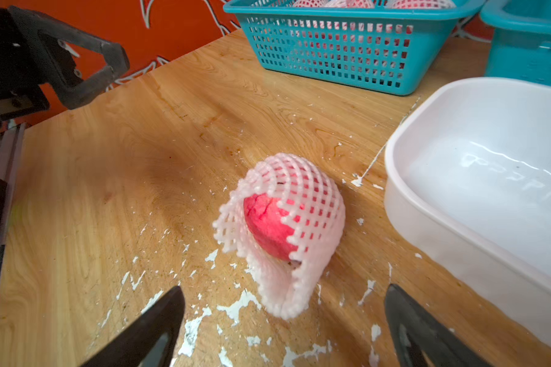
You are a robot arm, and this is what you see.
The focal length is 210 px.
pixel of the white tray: (507, 171)
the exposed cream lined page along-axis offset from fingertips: exposed cream lined page not found
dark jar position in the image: not in view
